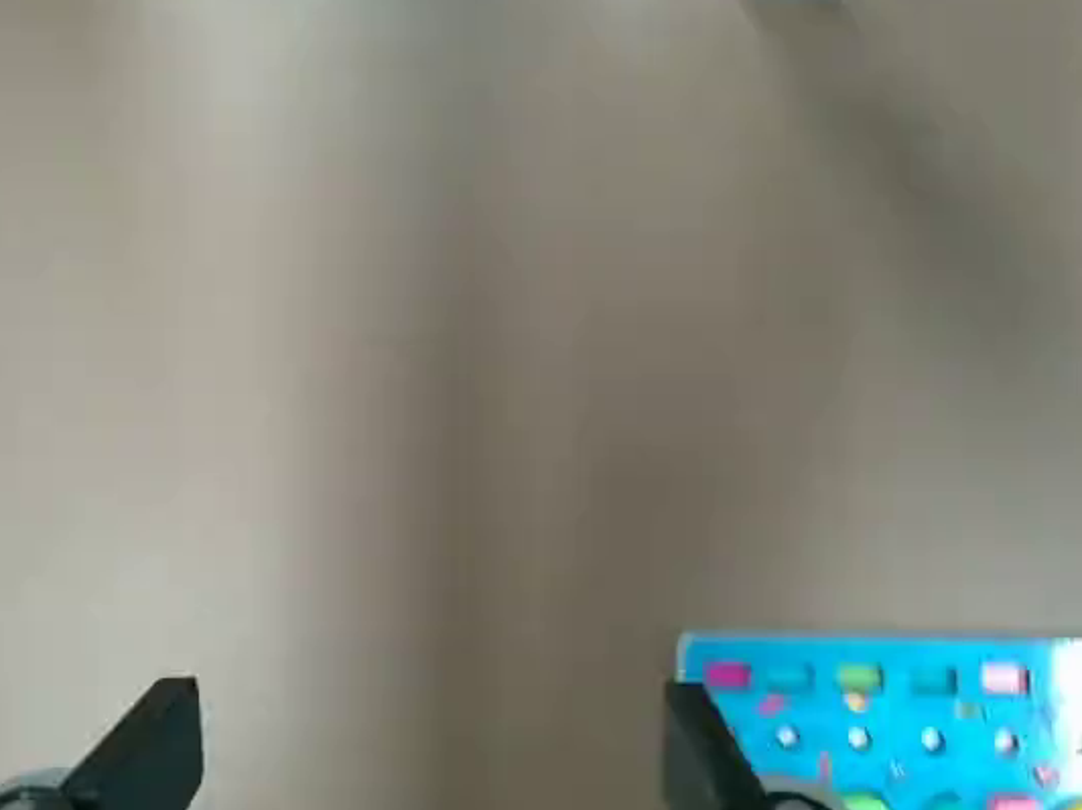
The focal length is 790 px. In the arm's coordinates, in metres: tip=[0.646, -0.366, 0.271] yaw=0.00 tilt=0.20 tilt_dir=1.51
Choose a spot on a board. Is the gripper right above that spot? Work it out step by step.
Board: pixel (995, 731)
Going straight down, the gripper lands at: (466, 565)
Offset right in the picture ≈ 0.283 m
Offset up in the picture ≈ -0.088 m
Picture right, in the arm's axes = (cos(yaw), sin(yaw)) = (cos(0.00), sin(0.00)) = (1.000, 0.000)
Picture up, in the arm's axes = (-sin(yaw), cos(yaw)) = (0.000, 1.000)
Move = offset right × picture right + offset up × picture up = 0.283 × (1.000, 0.000) + (-0.088) × (0.000, 1.000) = (0.283, -0.088) m
Goal = tip + move = (0.646, -0.366) + (0.283, -0.088) = (0.929, -0.454) m
Distance to move = √(0.283² + (-0.088)²) = 0.296 m
Lined up (within 0.02 m)? 0.296 ≥ 0.02, so no
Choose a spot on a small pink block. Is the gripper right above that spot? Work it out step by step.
Small pink block: pixel (725, 675)
Going straight down, the gripper lands at: (466, 565)
Offset right in the picture ≈ 0.139 m
Offset up in the picture ≈ -0.058 m
Picture right, in the arm's axes = (cos(yaw), sin(yaw)) = (cos(0.00), sin(0.00)) = (1.000, 0.000)
Picture up, in the arm's axes = (-sin(yaw), cos(yaw)) = (0.000, 1.000)
Move = offset right × picture right + offset up × picture up = 0.139 × (1.000, 0.000) + (-0.058) × (0.000, 1.000) = (0.139, -0.058) m
Goal = tip + move = (0.646, -0.366) + (0.139, -0.058) = (0.785, -0.424) m
Distance to move = √(0.139² + (-0.058)²) = 0.151 m
Lined up (within 0.02 m)? 0.151 ≥ 0.02, so no
